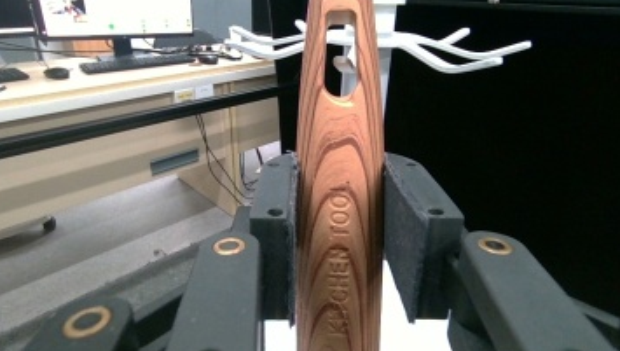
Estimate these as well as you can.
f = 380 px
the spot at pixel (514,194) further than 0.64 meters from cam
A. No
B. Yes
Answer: B
